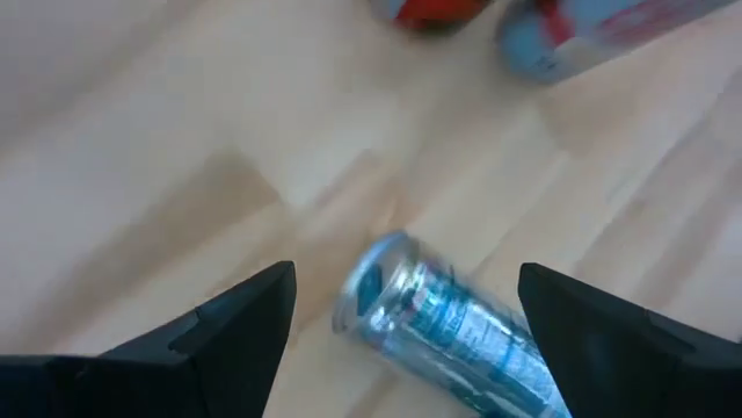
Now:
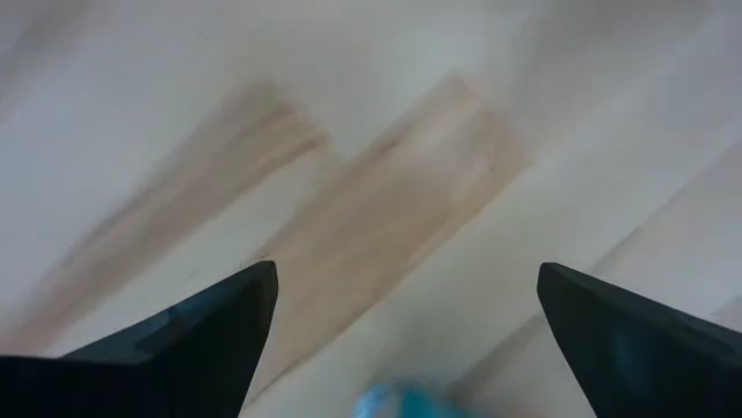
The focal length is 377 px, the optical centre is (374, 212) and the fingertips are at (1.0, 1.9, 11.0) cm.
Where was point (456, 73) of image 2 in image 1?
[368, 149]
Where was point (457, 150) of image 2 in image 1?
[372, 202]
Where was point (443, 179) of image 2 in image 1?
[364, 223]
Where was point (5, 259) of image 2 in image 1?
out of view
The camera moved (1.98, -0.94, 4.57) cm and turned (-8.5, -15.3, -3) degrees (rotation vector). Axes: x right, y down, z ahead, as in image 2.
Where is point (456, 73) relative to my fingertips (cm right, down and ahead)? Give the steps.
In image 1: (368, 149)
Lens distortion: small
Corrected for the turn = (368, 149) rotated by (8.5, 15.3, 3) degrees = (478, 89)
Parallax in x = 478 - 456 = 22 px
Pixels from centre = 478 - 374 = 104 px
Depth = (focal length * move right - pixels from centre * move ahead) / parallax = (377 * 1.98 - 104 * 4.57) / 22 = (746.46 - 475.28) / 22 = 271.18 / 22 = 12.3 cm
Right of the camera = (x - centre x) * depth / focal length = (456 - 374) * 12.3 / 377 = 2.7 cm
Down from the camera = (y - centre y) * depth / focal length = (73 - 212) * 12.3 / 377 = -4.5 cm
Offset = (right, down, depth) - fingertips = (2.7, -4.5, 12.3) - (1.0, 1.9, 11.0) = (1.7, -6.4, 1.3) cm
Is that point where the fingertips would close? no
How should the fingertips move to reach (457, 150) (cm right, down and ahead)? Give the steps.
In image 1: (372, 202)
Lens distortion: small
Corrected for the turn = (372, 202) rotated by (8.5, 15.3, 3) degrees = (478, 146)
Parallax in x = 478 - 457 = 21 px
Pixels from centre = 478 - 374 = 104 px
Depth = (focal length * move right - pixels from centre * move ahead) / parallax = (377 * 1.98 - 104 * 4.57) / 21 = (746.46 - 475.28) / 21 = 271.18 / 21 = 12.9 cm
Right of the camera = (x - centre x) * depth / focal length = (457 - 374) * 12.9 / 377 = 2.8 cm
Down from the camera = (y - centre y) * depth / focal length = (150 - 212) * 12.9 / 377 = -2.1 cm
Offset = (right, down, depth) - fingertips = (2.8, -2.1, 12.9) - (1.0, 1.9, 11.0) = (1.8, -4.0, 1.9) cm
Is that point where the fingertips would close? no
